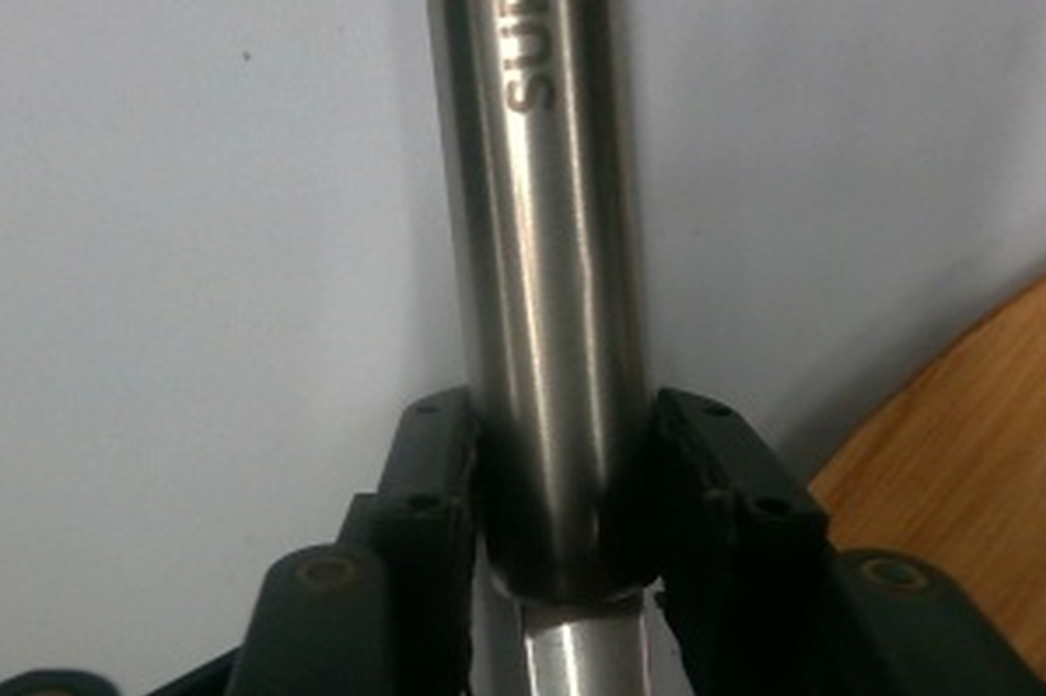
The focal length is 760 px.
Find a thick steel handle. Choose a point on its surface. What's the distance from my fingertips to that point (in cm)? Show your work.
Where the fingertips would meet: at (548, 463), depth ≈ 11.2 cm
Thick steel handle: at (529, 61), depth ≈ 8.5 cm
Forward = object depth − fingertip depth = 8.5 − 11.2 = -2.7 cm
Right of the fingertips ≈ -0.4 cm
Down from the fingertips ≈ -4.7 cm
Total distance = √(forward² + right² + down²) = √((-2.7)² + (-0.4)² + (-4.7)²) = 5.4 cm
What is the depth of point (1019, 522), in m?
0.128
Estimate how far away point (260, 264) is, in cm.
13.8
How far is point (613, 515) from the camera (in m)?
0.094
